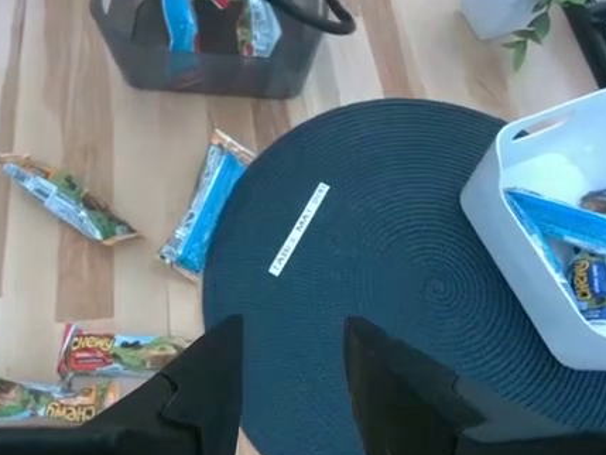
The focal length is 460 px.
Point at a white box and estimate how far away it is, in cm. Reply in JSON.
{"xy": [599, 144], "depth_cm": 39.4}
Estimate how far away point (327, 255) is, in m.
0.390
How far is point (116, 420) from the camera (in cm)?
6.0
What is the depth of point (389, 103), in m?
0.449
